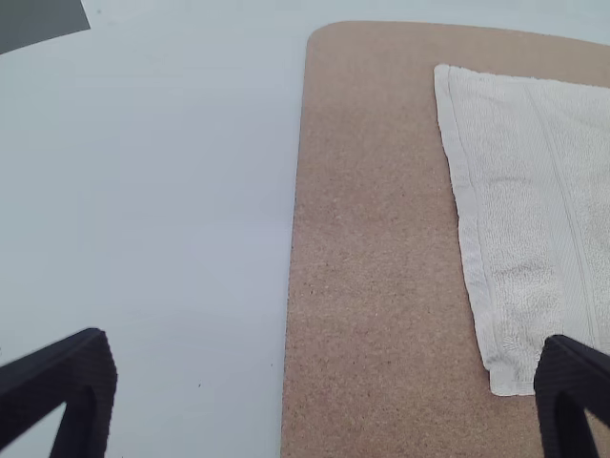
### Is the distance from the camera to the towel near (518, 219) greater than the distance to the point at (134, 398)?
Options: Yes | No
Yes

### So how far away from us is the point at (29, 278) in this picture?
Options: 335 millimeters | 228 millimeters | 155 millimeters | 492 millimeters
335 millimeters

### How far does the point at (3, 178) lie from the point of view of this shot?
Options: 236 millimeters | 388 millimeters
388 millimeters

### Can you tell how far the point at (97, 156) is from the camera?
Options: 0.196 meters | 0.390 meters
0.390 meters

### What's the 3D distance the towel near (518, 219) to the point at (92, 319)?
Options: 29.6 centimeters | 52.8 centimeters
29.6 centimeters

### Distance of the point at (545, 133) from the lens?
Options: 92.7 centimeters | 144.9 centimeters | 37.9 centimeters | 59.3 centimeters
37.9 centimeters

